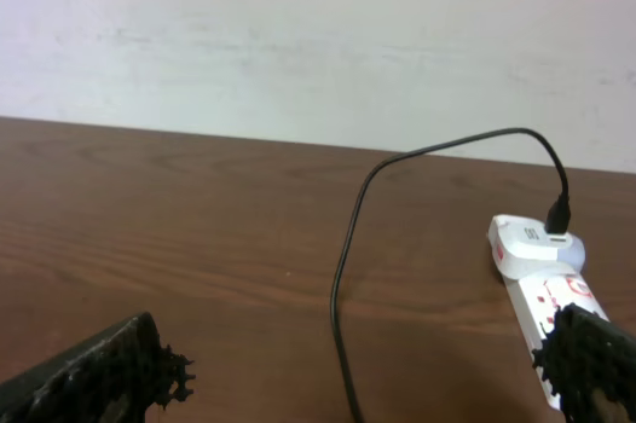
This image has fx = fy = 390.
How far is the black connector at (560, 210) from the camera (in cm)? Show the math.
Physical span: about 3.4 cm
Endpoints: (554, 233), (565, 195)
Span in pixels = sqrt((565 - 554)^2 + (233 - 195)^2) = 40 px
Depth = focal length * physical span / span in pixels = 390 * 3.4 / 40 = 33.1 cm
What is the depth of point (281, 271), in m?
0.363
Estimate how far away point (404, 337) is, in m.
0.305
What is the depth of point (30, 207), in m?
0.439
